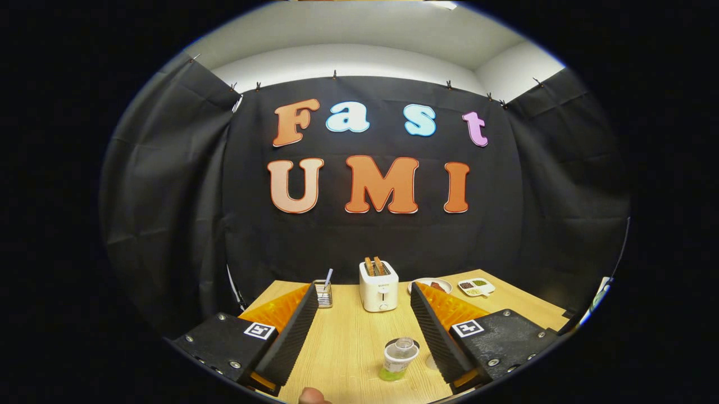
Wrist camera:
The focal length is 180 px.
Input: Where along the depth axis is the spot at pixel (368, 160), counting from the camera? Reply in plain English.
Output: The camera is 81.9 cm from the spot at pixel (368, 160).
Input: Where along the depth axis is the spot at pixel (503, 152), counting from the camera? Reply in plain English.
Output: The camera is 88.9 cm from the spot at pixel (503, 152).
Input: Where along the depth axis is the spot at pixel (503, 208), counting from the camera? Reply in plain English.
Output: The camera is 88.2 cm from the spot at pixel (503, 208).
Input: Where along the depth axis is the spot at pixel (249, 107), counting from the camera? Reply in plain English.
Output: The camera is 76.1 cm from the spot at pixel (249, 107).
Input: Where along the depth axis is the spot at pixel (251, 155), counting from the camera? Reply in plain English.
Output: The camera is 77.3 cm from the spot at pixel (251, 155).
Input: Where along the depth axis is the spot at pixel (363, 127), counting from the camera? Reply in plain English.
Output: The camera is 82.2 cm from the spot at pixel (363, 127).
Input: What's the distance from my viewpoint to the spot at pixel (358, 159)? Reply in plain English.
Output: 81.6 cm.
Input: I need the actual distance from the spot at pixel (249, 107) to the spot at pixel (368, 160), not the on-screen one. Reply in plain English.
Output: 82.0 cm or so.
